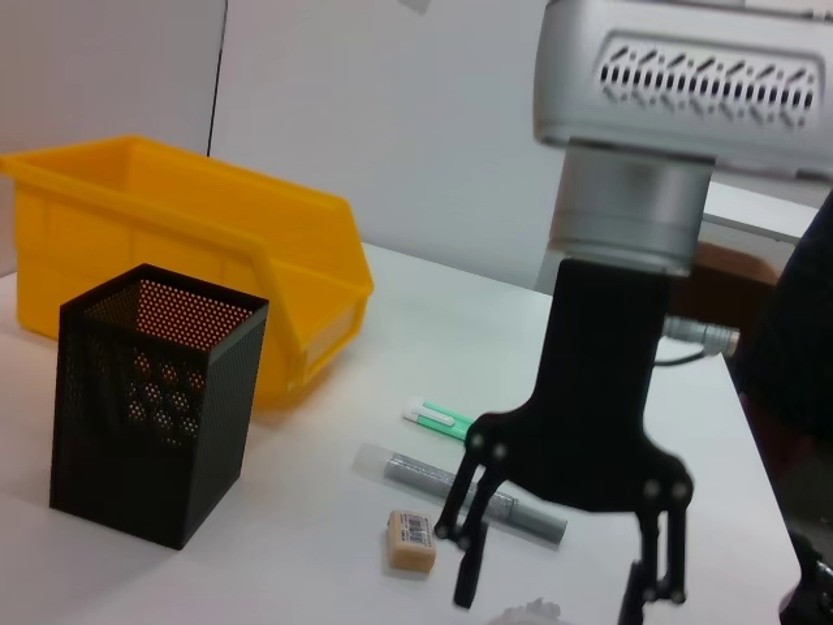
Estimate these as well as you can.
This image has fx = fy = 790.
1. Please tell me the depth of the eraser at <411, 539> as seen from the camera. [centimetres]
41 cm
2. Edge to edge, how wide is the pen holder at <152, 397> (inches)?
4 in
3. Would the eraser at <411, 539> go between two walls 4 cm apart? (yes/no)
yes
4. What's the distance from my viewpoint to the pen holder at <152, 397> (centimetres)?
36 cm
